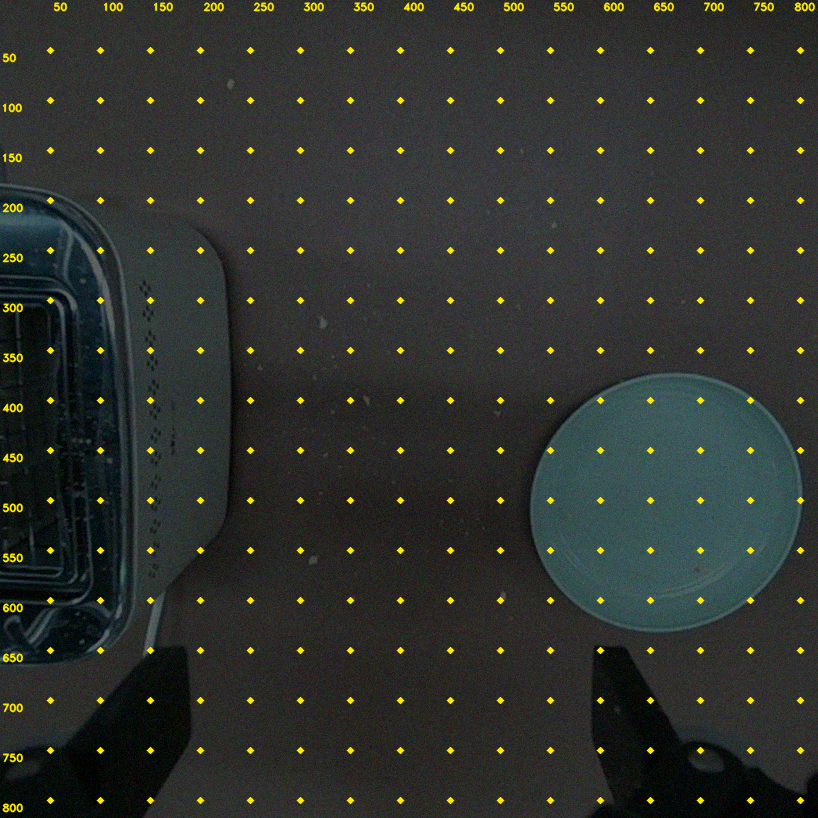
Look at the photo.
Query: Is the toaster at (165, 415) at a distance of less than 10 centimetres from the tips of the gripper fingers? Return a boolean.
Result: false
